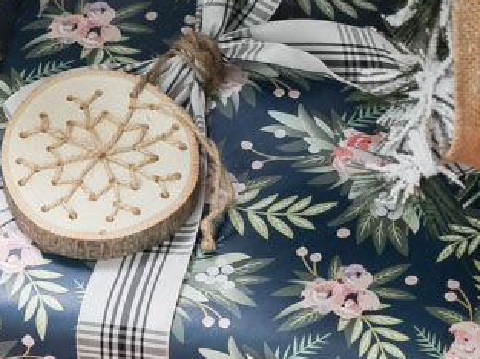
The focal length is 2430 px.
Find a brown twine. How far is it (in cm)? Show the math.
Location: (209, 80)
Edge pixels: (186, 31), (213, 249)
Span in pixels = √((213 − 186)² + (249 − 31)²) = 220 px
True span ≈ 10.4 cm
Depth = focal length × true span ÷ span in pixels = 2430 × 10.4 ÷ 220 = 114.9 cm
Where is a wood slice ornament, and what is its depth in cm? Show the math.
Location: (98, 164)
Edge pixels: (0, 151), (198, 178)
Span in pixels = √((198 − 0)² + (178 − 151)²) = 200 px
True span ≈ 9.1 cm
Depth = focal length × true span ÷ span in pixels = 2430 × 9.1 ÷ 200 = 110.6 cm
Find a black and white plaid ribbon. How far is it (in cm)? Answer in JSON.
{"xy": [158, 272], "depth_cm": 107.9}
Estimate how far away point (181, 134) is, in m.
1.12
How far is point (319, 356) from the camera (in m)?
1.05
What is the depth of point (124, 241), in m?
1.07
